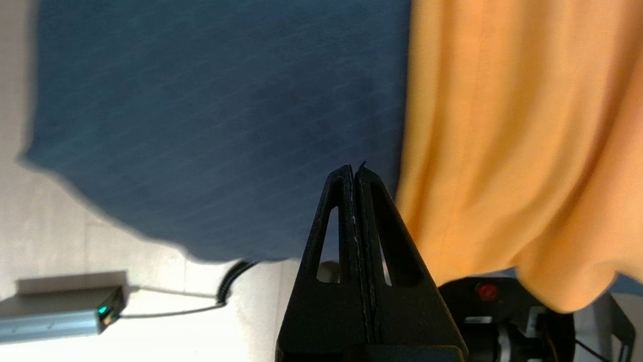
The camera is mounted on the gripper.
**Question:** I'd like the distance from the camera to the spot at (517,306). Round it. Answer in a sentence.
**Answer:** The distance from the camera to the spot at (517,306) is 0.52 m.

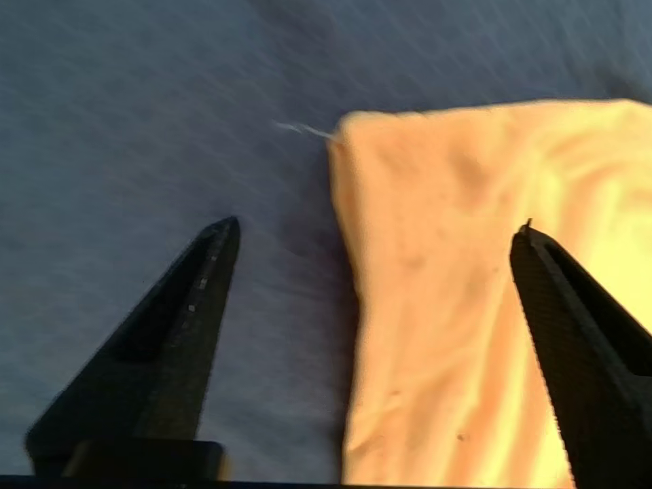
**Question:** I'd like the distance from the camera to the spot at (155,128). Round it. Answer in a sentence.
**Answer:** The distance from the camera to the spot at (155,128) is 0.12 m.

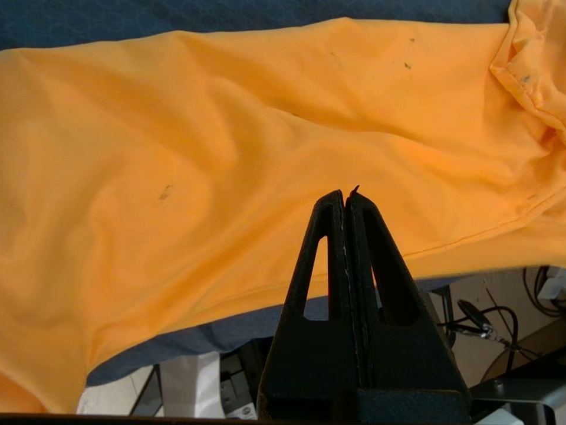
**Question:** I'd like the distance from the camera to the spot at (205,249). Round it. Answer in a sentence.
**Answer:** The distance from the camera to the spot at (205,249) is 0.18 m.

